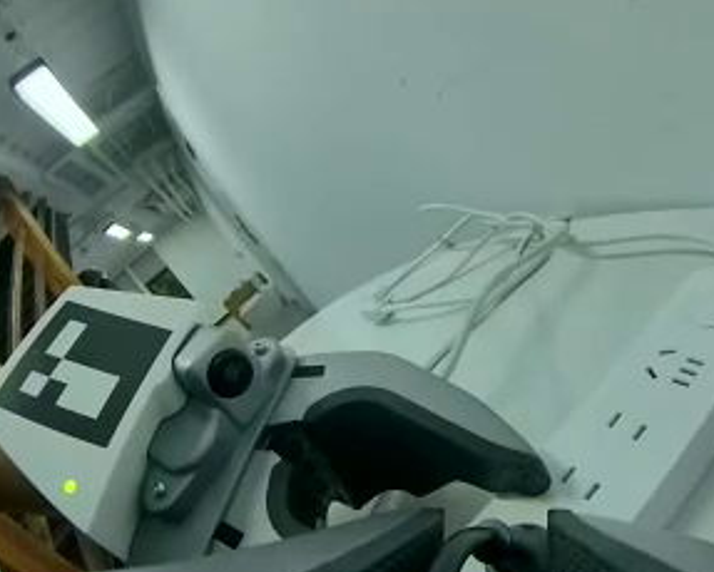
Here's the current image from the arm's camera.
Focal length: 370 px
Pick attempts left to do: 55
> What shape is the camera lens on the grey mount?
Round
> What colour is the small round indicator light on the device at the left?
The small indicator light is yellow-green.
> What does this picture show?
A grey and black gripper with a camera and a black-and-white marker sits over a white surface holding a white power strip and a bundled pale cable, with ceiling lights in the background.
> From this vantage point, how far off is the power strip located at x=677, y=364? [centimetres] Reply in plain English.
The camera is 11.6 cm from the power strip located at x=677, y=364.
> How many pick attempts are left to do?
55 pick attempts
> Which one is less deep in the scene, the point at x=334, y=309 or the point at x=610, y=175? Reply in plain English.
It's the point at x=610, y=175.
